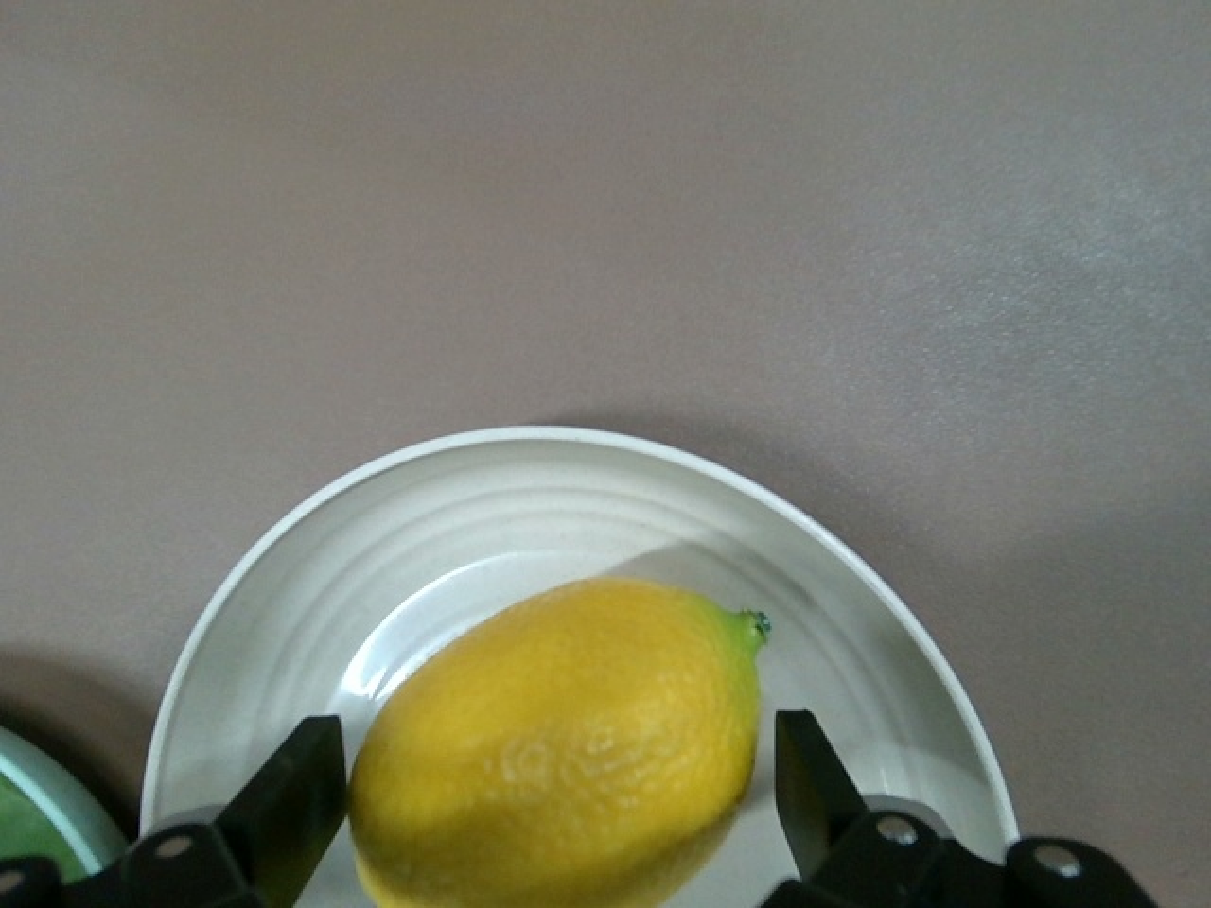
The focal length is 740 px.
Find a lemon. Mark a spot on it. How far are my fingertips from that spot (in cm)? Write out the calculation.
Where the fingertips would meet: pixel (562, 723), depth ~ 16.4 cm
Lemon: pixel (561, 765), depth ~ 12.3 cm
Forward = object depth - fingertip depth = 12.3 - 16.4 = -4.1 cm
Right of the fingertips ~ 0.3 cm
Down from the fingertips ~ -0.8 cm
Total distance = sqrt(forward**2 + right**2 + down**2) = sqrt((-4.1)**2 + 0.3**2 + (-0.8)**2) = 4.2 cm
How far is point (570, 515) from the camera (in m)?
0.167
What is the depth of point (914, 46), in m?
0.165
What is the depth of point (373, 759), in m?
0.136
